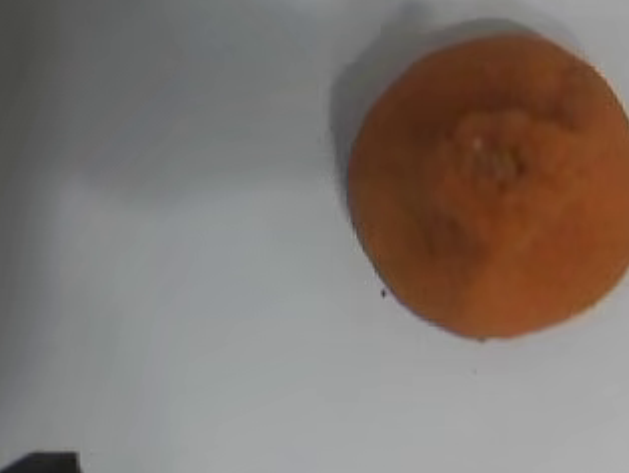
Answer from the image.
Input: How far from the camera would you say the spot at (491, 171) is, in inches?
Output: Roughly 9.8 inches.
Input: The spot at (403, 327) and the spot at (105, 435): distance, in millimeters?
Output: Straight line: 102 millimeters.
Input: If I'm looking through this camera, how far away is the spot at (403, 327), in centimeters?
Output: Roughly 31.6 centimeters.
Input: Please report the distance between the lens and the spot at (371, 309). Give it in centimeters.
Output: I'd estimate 31.8 centimeters.
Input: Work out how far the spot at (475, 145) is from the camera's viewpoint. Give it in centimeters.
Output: Estimated at 25.2 centimeters.
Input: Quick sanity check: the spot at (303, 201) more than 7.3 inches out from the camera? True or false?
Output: True.
